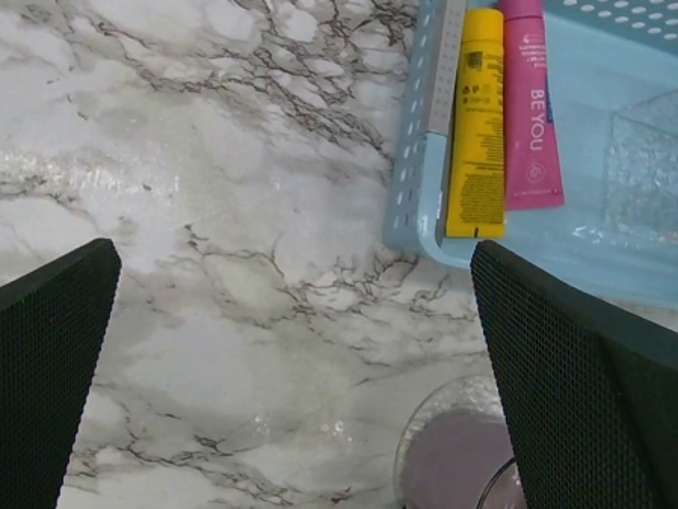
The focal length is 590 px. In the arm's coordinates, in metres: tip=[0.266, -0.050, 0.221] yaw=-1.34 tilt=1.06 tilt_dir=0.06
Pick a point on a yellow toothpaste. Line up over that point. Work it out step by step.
Yellow toothpaste: at (474, 206)
Going straight down, the gripper lands at: (205, 267)
Gap right in the picture ~ 0.169 m
Gap up in the picture ~ 0.039 m
Picture right, in the arm's axes = (cos(yaw), sin(yaw)) = (cos(-1.34), sin(-1.34)) = (0.229, -0.973)
Picture up, in the arm's axes = (-sin(yaw), cos(yaw)) = (0.973, 0.229)
Move = gap right * picture right + gap up * picture up = 0.169 * (0.229, -0.973) + 0.039 * (0.973, 0.229) = (0.077, -0.156) m
Target = tip + move = (0.266, -0.050) + (0.077, -0.156) = (0.343, -0.206) m
Distance to move = sqrt(0.077**2 + (-0.156)**2) = 0.174 m
Lined up already (within 0.02 m)? 0.174 >= 0.02, so no
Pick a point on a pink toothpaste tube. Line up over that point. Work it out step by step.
Pink toothpaste tube: at (532, 160)
Going straight down, the gripper lands at: (205, 267)
Gap right in the picture ~ 0.214 m
Gap up in the picture ~ 0.071 m
Picture right, in the arm's axes = (cos(yaw), sin(yaw)) = (cos(-1.34), sin(-1.34)) = (0.229, -0.973)
Picture up, in the arm's axes = (-sin(yaw), cos(yaw)) = (0.973, 0.229)
Move = gap right * picture right + gap up * picture up = 0.214 * (0.229, -0.973) + 0.071 * (0.973, 0.229) = (0.118, -0.192) m
Target = tip + move = (0.266, -0.050) + (0.118, -0.192) = (0.384, -0.242) m
Distance to move = sqrt(0.118**2 + (-0.192)**2) = 0.225 m
Lined up already (within 0.02 m)? 0.225 >= 0.02, so no
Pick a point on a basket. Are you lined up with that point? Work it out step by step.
Basket: at (642, 27)
Going straight down, the gripper lands at: (205, 267)
Gap right in the picture ~ 0.309 m
Gap up in the picture ~ 0.173 m
Picture right, in the arm's axes = (cos(yaw), sin(yaw)) = (cos(-1.34), sin(-1.34)) = (0.229, -0.973)
Picture up, in the arm's axes = (-sin(yaw), cos(yaw)) = (0.973, 0.229)
Move = gap right * picture right + gap up * picture up = 0.309 * (0.229, -0.973) + 0.173 * (0.973, 0.229) = (0.239, -0.261) m
Target = tip + move = (0.266, -0.050) + (0.239, -0.261) = (0.505, -0.311) m
Distance to move = sqrt(0.239**2 + (-0.261)**2) = 0.354 m
Lined up (within 0.02 m)? 0.354 >= 0.02, so no
